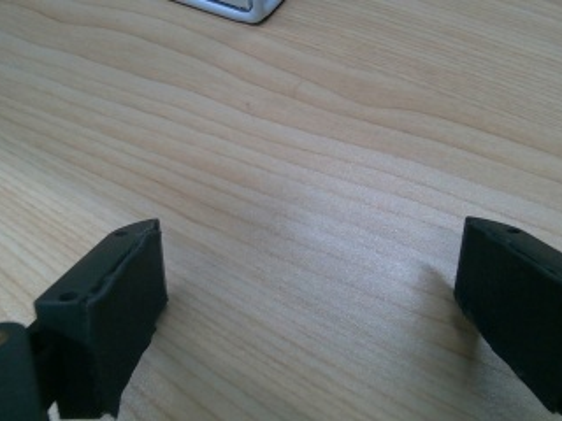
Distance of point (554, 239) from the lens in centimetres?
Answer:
11.6
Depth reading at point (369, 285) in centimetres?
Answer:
10.8
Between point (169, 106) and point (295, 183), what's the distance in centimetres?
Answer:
5.7
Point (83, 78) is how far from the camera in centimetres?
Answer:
14.7
